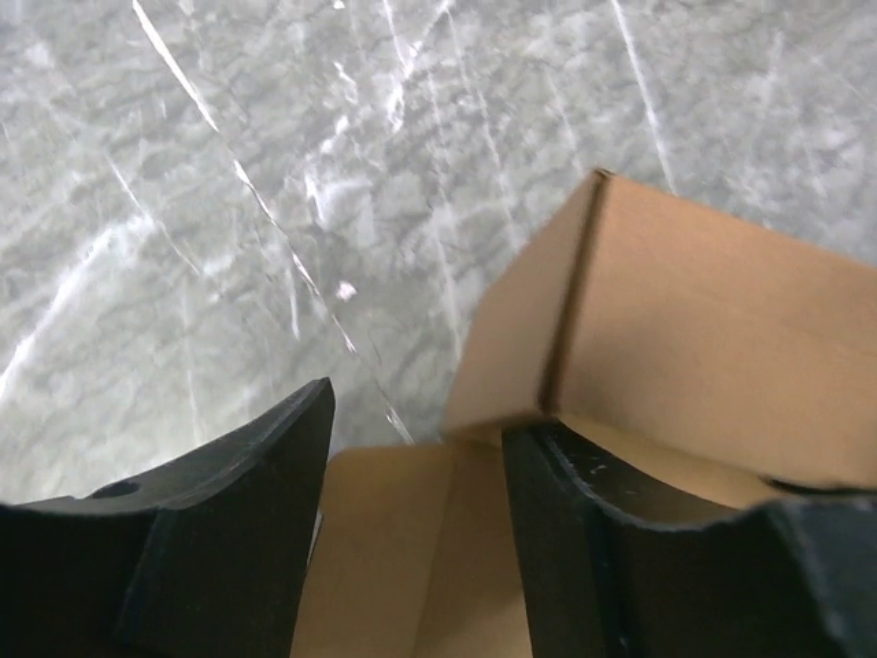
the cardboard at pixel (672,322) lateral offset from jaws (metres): right: 0.051
